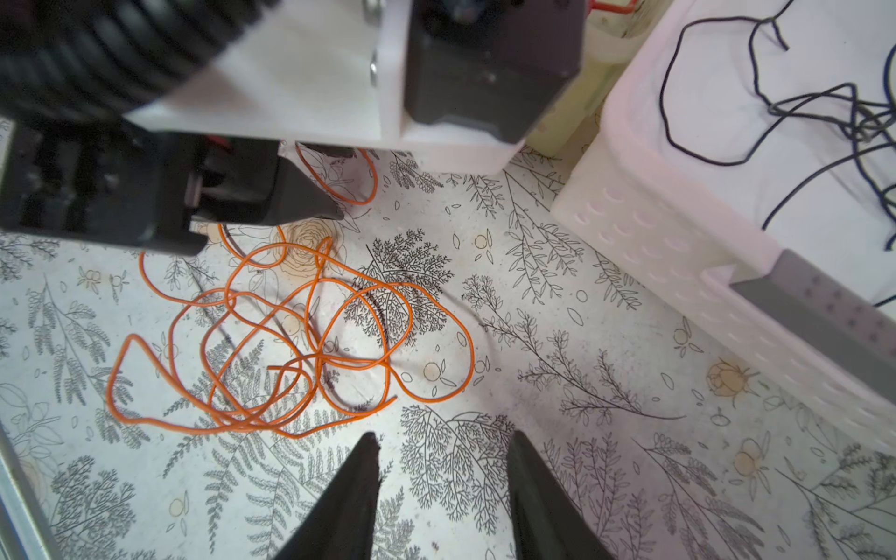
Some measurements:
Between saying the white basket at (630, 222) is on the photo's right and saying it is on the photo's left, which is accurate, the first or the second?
the first

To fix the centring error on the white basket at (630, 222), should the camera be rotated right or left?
right

